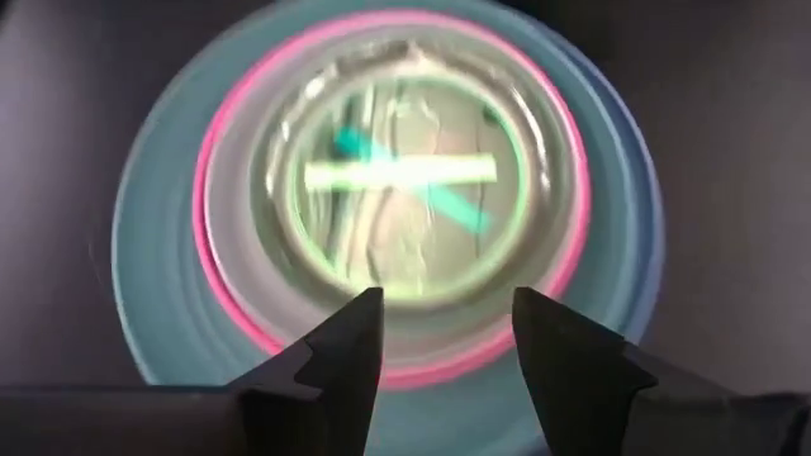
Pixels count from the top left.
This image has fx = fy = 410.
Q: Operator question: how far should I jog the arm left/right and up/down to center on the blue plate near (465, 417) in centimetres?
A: Right 1.7cm / down 9.5cm.
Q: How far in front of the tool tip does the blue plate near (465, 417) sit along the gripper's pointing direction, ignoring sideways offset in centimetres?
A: ~5.7cm.
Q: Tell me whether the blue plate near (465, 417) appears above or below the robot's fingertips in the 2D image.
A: Below.
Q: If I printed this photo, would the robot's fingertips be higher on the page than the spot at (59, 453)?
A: Yes.
